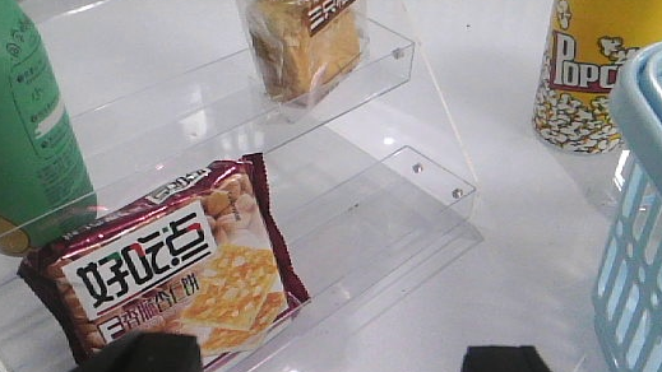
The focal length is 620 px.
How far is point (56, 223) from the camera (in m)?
0.34
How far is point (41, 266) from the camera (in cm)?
31.4
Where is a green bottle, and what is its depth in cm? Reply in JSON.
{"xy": [3, 139], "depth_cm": 29.8}
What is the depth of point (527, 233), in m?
0.51
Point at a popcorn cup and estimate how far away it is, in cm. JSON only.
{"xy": [615, 8], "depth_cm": 47.4}
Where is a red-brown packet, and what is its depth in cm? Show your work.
Position in the image: (190, 260)
Endpoints: (64, 329), (280, 234)
Size in pixels = sqrt((280 - 64)^2 + (329 - 234)^2) = 236 px
True size ≈ 13.7 cm
Depth = focal length * true size / size in pixels = 620 * 13.7 / 236 = 36.0 cm
